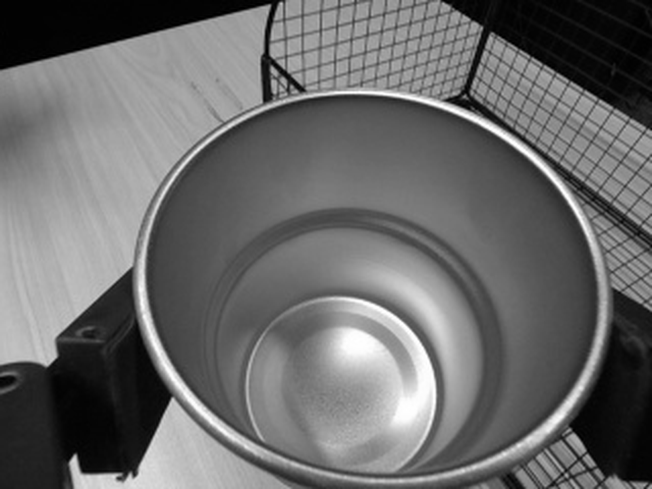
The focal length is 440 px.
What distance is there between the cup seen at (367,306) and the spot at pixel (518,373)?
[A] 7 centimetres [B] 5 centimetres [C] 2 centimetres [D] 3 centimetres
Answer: [B]
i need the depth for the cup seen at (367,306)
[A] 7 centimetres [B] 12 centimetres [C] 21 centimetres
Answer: [B]
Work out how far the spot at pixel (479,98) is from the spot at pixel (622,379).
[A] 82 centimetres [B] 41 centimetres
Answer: [B]
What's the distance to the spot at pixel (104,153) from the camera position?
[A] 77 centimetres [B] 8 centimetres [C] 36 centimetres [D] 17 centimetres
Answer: [C]
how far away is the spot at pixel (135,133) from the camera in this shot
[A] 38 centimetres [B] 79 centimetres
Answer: [A]
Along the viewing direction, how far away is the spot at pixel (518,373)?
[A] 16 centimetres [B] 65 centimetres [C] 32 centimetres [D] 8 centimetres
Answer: [D]
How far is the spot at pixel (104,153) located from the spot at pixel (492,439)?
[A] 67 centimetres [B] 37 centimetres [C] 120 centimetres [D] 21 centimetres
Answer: [B]
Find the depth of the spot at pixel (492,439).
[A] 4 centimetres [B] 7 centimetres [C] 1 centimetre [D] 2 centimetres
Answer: [B]
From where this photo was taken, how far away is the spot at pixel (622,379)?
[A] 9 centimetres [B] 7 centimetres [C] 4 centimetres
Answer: [B]
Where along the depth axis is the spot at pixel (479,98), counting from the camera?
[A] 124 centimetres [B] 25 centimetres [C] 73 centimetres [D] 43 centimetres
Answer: [D]
